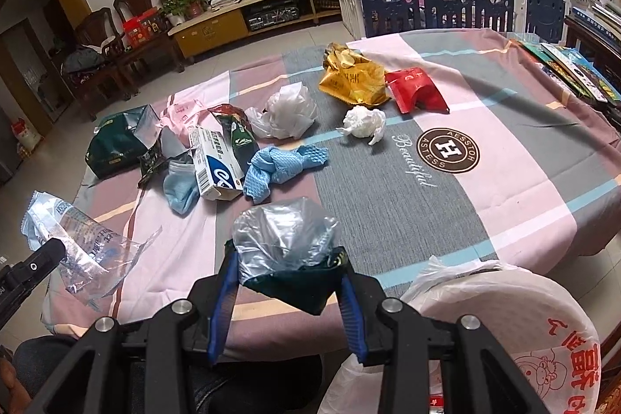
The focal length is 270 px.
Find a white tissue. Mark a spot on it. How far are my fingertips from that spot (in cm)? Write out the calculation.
Where the fingertips would meet: at (291, 261), depth ~ 12.9 cm
White tissue: at (361, 122), depth ~ 31.3 cm
Ahead = object depth - fingertip depth = 31.3 - 12.9 = 18.4 cm
Right of the fingertips ~ 8.7 cm
Down from the fingertips ~ -11.4 cm
Straight-line distance = sqrt(ahead**2 + right**2 + down**2) = sqrt(18.4**2 + 8.7**2 + (-11.4)**2) = 23.3 cm
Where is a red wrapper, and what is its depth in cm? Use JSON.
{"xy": [413, 88], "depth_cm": 32.6}
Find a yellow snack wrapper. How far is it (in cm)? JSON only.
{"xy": [354, 78], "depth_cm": 35.4}
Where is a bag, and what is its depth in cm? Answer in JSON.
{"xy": [124, 136], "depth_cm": 41.1}
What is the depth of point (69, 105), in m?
3.045
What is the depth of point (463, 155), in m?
0.274
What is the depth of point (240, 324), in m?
0.221
